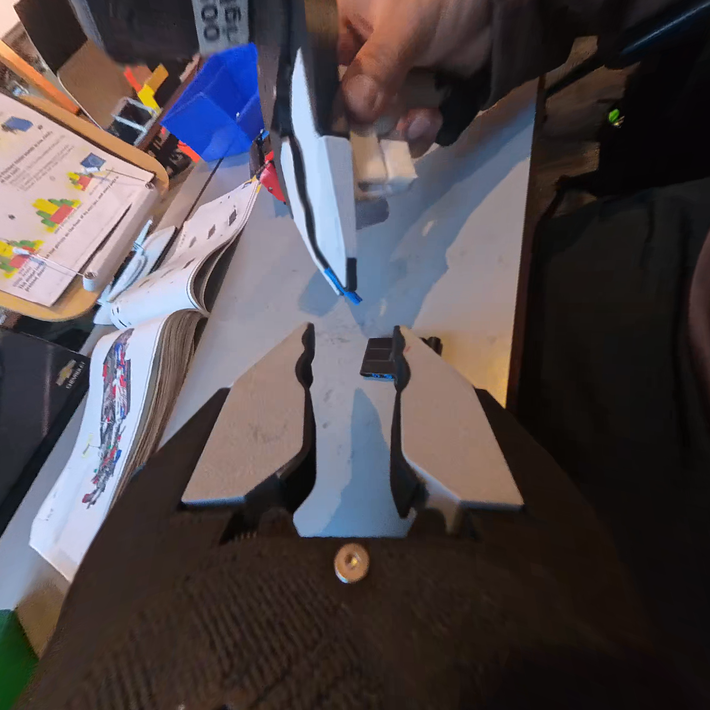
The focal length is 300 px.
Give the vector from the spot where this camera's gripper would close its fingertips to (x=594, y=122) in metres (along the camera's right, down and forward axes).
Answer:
(0.778, -0.738, 0.814)

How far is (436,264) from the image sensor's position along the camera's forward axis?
0.20 m

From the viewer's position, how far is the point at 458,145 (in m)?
0.23

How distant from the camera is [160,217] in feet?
2.50

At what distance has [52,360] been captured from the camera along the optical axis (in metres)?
0.47

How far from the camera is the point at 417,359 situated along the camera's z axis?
0.11 metres

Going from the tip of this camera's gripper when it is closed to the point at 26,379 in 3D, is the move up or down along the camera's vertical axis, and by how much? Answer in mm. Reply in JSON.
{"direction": "down", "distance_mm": 51}

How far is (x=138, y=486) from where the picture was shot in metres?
0.07

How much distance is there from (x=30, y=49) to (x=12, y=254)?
758.7 cm

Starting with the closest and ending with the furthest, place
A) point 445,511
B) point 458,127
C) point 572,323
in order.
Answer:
point 445,511 → point 458,127 → point 572,323

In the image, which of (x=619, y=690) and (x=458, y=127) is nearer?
(x=619, y=690)

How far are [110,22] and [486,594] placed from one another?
244mm

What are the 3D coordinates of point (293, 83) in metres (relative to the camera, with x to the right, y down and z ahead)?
(-0.029, -0.128, 0.140)

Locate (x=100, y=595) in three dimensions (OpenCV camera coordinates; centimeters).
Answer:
(-4.2, 4.0, 4.9)

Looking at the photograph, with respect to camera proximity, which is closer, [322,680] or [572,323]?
[322,680]

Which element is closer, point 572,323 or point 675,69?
point 572,323

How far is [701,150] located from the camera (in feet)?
1.94

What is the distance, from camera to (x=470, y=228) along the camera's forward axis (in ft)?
0.64

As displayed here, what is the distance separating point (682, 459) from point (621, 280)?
122 mm

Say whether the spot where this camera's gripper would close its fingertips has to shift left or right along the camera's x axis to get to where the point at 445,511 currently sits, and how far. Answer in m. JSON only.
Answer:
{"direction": "right", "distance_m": 0.020}

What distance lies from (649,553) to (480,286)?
16.4 cm

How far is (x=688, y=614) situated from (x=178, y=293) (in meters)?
0.45

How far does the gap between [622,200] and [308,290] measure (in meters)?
0.27

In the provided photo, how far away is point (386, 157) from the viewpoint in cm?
14.9

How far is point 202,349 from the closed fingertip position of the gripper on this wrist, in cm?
23.3

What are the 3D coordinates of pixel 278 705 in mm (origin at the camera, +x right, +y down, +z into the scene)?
(-9, 44, 37)

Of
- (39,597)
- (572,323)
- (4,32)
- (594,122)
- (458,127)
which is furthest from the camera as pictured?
(4,32)
